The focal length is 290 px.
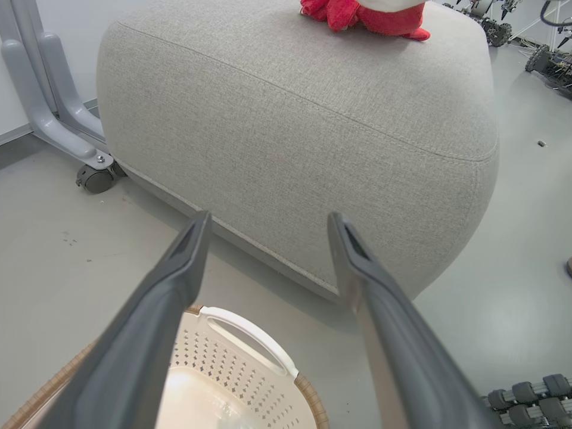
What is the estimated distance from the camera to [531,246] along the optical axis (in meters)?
0.730

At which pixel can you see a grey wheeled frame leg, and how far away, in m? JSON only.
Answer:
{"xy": [31, 90], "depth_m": 0.496}

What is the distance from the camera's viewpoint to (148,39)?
343 millimetres

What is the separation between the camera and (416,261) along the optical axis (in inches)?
13.00

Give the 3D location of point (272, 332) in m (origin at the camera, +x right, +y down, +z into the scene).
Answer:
(-0.021, 0.182, 0.458)

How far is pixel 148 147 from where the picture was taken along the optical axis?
0.405 m

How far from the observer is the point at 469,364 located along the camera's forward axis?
500 mm

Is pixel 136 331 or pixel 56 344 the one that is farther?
pixel 56 344

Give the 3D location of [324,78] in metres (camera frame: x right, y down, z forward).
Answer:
(0.041, -0.144, 0.309)

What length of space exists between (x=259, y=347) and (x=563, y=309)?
0.655 metres

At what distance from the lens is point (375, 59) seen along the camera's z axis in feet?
1.117

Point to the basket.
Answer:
[248,333]

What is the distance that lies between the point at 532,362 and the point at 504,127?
0.981m

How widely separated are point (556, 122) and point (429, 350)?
180.7 centimetres

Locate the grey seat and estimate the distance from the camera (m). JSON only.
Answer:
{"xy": [297, 118], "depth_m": 0.303}

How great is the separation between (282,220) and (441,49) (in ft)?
1.151

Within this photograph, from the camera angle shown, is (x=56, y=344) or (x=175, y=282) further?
(x=56, y=344)

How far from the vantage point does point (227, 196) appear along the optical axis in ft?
1.256

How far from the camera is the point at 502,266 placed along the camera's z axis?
26.09 inches

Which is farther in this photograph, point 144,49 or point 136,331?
point 144,49
